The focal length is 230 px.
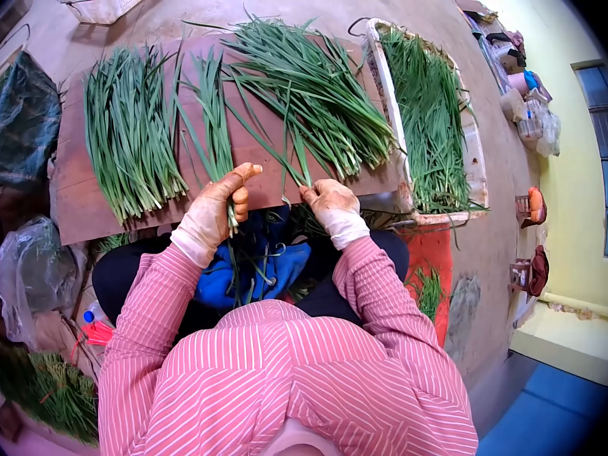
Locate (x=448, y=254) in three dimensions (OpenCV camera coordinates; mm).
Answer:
(785, 137, 1087)

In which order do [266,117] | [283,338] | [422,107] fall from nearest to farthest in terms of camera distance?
[283,338]
[266,117]
[422,107]

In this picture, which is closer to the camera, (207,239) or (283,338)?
(283,338)

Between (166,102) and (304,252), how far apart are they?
17.72 inches

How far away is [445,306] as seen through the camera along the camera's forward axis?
42.77 inches

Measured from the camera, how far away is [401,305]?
0.314m

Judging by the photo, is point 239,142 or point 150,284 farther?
point 239,142

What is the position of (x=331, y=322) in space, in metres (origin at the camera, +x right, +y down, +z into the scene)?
(0.038, 0.123, 0.287)

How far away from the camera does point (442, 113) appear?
2.168 ft

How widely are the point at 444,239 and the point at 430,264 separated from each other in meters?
0.165

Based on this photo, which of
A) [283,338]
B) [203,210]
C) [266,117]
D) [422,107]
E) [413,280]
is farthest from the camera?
[413,280]

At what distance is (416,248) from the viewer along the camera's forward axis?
1.003 meters

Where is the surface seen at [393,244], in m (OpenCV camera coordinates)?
(0.168, 0.030, 0.412)

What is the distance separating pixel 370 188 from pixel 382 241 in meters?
0.136

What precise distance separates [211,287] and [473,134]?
102.8 cm

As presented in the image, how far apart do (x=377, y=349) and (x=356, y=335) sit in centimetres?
3.3

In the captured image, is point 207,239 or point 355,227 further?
point 355,227

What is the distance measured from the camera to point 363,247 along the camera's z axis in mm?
336

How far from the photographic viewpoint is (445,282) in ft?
3.556

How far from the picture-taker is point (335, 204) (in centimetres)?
35.6

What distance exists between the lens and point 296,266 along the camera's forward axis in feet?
1.840

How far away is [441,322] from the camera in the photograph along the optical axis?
41.94 inches

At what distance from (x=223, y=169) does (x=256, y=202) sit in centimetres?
10.7
